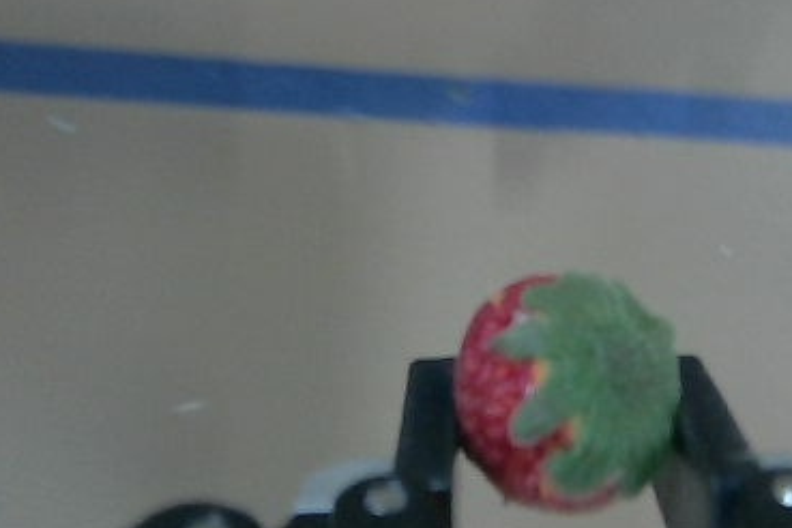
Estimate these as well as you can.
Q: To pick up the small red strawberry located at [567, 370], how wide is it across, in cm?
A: 2.9
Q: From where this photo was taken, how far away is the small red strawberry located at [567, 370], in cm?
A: 12.4
